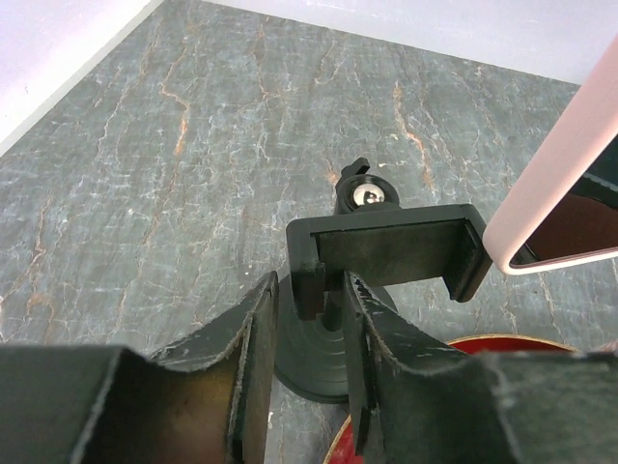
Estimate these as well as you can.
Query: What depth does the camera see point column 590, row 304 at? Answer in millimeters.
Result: 332 mm
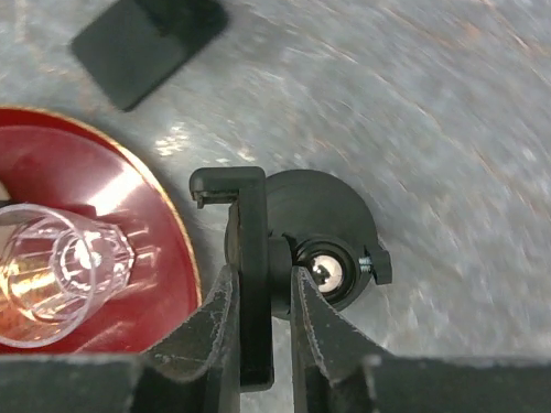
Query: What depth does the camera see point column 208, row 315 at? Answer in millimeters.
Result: 101 mm
